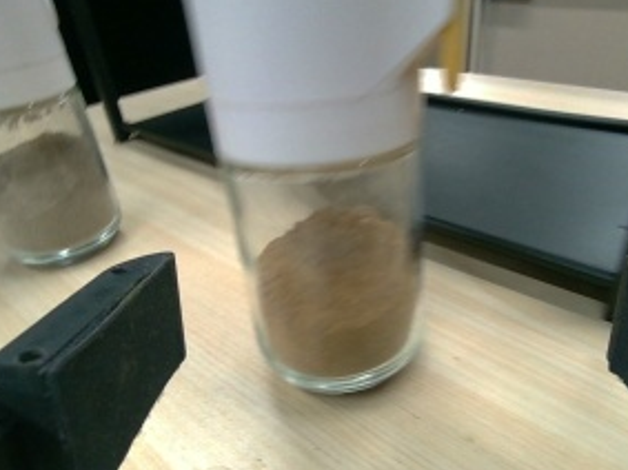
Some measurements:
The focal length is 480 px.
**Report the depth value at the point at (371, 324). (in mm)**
Approximately 165 millimetres.

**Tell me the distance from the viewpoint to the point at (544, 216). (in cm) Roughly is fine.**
Looks like 26 centimetres.

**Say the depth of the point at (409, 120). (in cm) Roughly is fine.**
It's 14 centimetres away.

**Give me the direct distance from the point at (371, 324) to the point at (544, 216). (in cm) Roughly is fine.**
Straight line: 15 centimetres.

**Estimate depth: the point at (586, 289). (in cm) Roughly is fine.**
The point at (586, 289) sits about 21 centimetres away.

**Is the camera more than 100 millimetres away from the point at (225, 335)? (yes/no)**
yes

